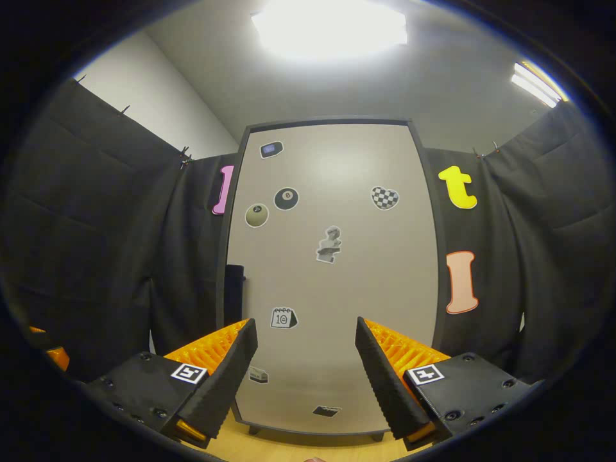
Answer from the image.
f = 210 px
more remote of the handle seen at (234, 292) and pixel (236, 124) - Pixel (236, 124)
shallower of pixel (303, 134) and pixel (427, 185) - Pixel (427, 185)
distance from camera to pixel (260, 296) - 12.4 inches
